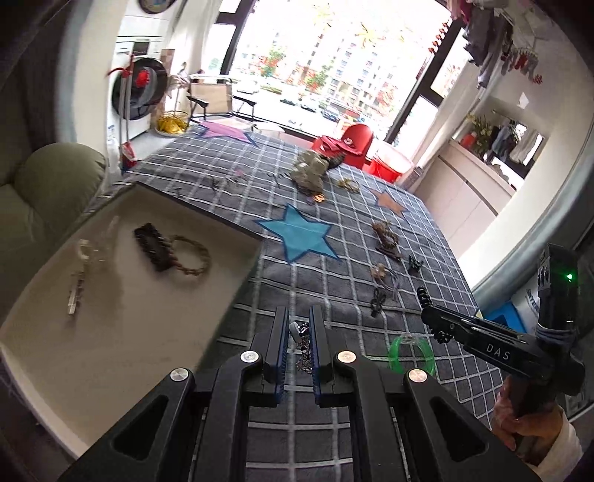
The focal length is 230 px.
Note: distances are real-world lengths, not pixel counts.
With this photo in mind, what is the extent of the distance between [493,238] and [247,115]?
2.08 m

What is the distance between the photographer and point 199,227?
0.26 meters

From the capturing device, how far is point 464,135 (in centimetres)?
161.6

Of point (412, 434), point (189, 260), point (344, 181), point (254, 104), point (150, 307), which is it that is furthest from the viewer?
point (254, 104)

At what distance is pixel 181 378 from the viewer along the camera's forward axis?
63 millimetres

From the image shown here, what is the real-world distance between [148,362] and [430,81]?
2.62m

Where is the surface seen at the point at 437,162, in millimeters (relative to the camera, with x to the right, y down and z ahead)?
(1376, -908, 1863)

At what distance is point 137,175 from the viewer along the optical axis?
306 millimetres

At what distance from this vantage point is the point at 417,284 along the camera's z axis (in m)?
0.37

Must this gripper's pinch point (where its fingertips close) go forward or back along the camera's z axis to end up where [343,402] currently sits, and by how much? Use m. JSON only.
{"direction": "back", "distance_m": 0.064}

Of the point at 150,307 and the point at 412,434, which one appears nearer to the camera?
the point at 412,434

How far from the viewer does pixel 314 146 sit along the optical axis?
1779 millimetres

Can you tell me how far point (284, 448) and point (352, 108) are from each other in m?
2.42

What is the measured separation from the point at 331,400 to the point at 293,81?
2.34m

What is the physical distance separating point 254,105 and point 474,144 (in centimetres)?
204.5

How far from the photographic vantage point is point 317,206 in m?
0.41

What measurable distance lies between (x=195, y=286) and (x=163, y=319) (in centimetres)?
5.1

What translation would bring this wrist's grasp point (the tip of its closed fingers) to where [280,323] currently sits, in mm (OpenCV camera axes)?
(-8, -3, -28)

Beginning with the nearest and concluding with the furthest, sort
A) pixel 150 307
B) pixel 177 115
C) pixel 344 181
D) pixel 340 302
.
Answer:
pixel 150 307 → pixel 340 302 → pixel 344 181 → pixel 177 115

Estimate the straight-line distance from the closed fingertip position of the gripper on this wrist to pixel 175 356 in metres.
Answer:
0.13

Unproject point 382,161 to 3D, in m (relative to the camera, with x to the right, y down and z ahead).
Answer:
(0.743, -0.826, 1.848)

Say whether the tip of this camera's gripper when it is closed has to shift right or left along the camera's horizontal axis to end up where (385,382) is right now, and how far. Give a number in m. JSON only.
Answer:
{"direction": "right", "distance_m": 0.031}

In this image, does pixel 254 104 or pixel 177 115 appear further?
pixel 177 115

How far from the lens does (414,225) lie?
537mm

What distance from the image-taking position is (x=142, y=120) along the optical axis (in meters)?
1.33

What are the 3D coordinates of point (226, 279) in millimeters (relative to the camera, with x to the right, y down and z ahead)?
(-80, 29, 242)

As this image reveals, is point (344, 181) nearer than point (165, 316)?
No
